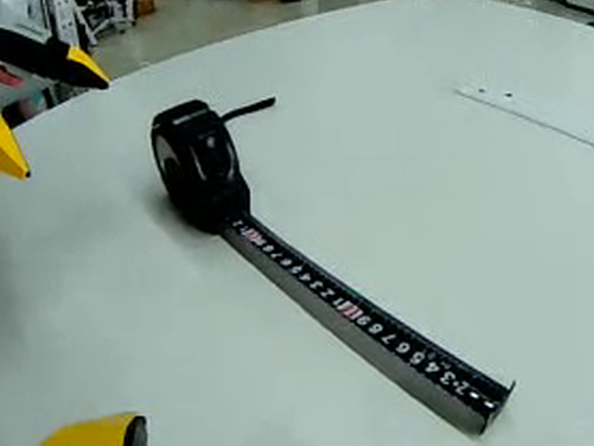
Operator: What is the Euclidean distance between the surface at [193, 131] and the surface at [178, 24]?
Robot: Approx. 421.1 centimetres.
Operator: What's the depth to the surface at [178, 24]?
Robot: Approx. 394.9 centimetres.
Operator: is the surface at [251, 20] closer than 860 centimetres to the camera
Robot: Yep.
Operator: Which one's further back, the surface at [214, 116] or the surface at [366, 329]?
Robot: The surface at [214, 116].
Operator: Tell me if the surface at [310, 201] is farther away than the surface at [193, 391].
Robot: Yep.
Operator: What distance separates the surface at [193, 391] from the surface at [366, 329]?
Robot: Approx. 10.3 centimetres.
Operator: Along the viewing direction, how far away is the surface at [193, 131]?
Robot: Approx. 31.1 centimetres.
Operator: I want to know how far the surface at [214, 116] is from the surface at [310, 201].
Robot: Approx. 10.0 centimetres.
